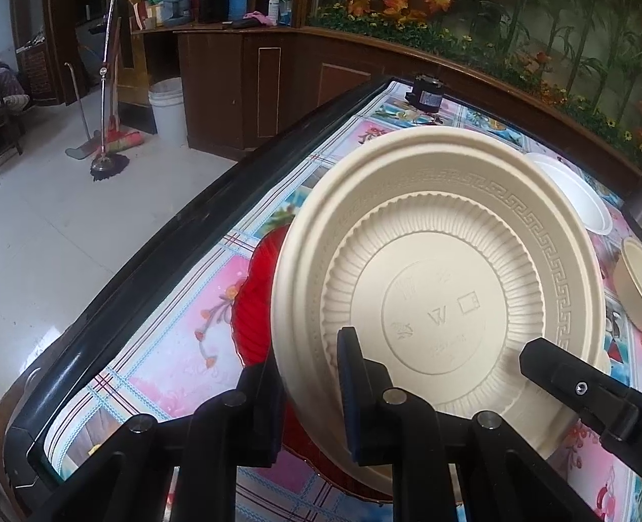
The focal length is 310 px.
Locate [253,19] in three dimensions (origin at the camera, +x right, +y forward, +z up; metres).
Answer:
(-0.299, 1.080, 1.093)

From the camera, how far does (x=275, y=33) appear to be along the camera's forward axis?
3.584ft

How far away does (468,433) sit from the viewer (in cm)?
6.7

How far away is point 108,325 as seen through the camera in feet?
0.58

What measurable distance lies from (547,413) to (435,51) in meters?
1.34

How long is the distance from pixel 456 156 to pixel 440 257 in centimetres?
5.1

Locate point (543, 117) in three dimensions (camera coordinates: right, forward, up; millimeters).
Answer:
(907, 926, 572)

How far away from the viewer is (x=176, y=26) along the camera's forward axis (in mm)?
1128

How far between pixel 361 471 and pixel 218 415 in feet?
0.17

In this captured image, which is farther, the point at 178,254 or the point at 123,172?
the point at 123,172

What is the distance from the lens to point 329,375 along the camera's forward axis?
0.11 meters

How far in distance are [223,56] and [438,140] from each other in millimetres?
1451

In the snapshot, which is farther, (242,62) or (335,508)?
(242,62)

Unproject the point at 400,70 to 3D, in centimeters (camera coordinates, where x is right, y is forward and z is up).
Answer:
(33.0, 108.5, 77.7)

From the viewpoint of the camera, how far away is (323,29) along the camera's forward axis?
108.7 centimetres

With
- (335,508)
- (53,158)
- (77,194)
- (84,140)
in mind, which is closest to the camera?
(335,508)

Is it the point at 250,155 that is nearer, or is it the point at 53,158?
the point at 250,155

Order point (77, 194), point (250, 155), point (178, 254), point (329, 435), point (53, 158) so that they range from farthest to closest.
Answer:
point (53, 158), point (77, 194), point (250, 155), point (178, 254), point (329, 435)

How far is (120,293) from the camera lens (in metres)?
0.20

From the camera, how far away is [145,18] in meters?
1.13

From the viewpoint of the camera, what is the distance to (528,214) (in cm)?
12.6

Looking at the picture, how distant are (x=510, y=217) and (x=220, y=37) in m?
1.47

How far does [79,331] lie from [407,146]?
0.23 metres
